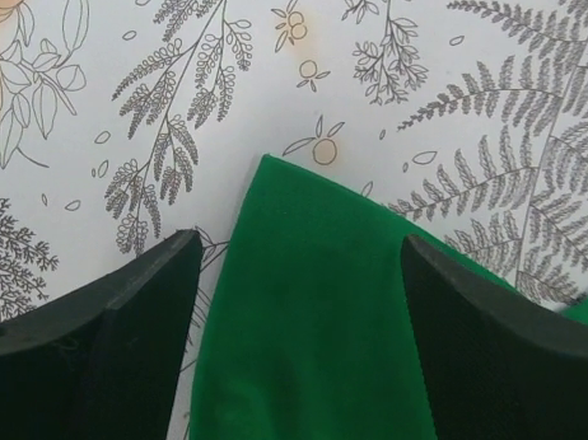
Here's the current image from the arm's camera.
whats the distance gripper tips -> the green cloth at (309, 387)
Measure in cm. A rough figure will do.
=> 6 cm
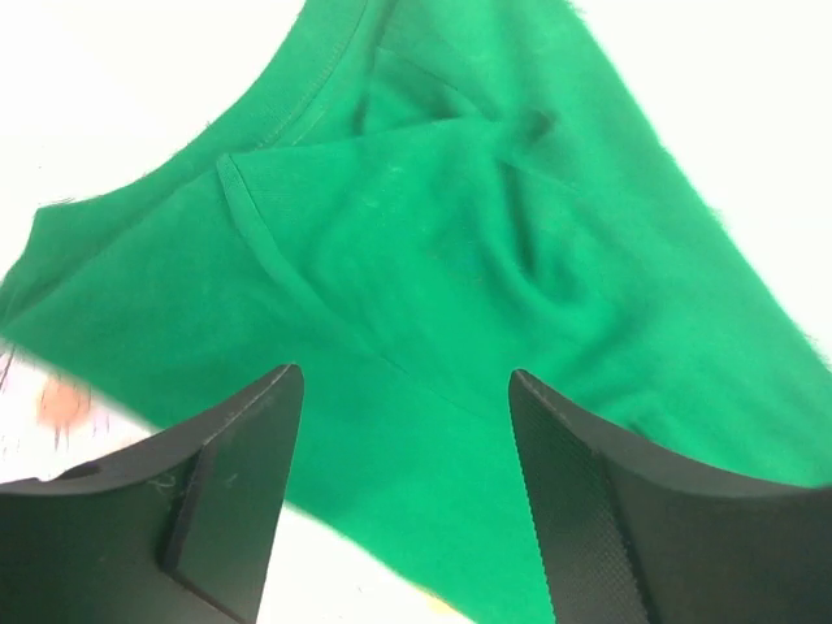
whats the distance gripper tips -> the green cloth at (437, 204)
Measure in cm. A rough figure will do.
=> 10 cm
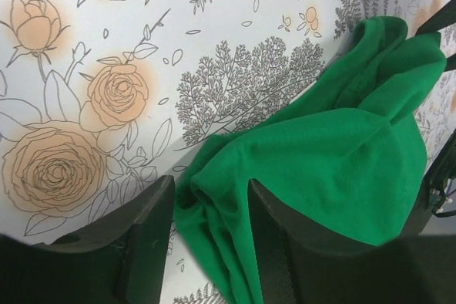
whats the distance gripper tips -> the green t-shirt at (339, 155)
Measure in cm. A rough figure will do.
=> 9 cm
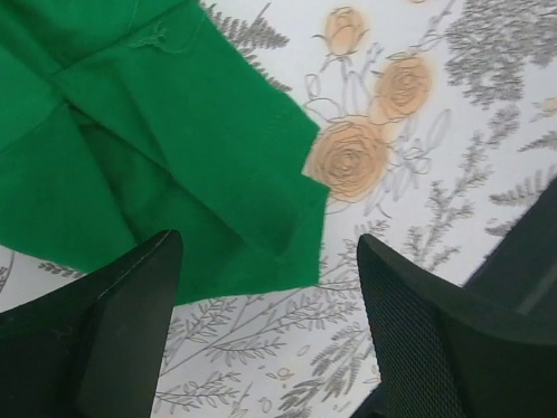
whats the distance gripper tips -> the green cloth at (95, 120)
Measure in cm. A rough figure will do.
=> 8 cm
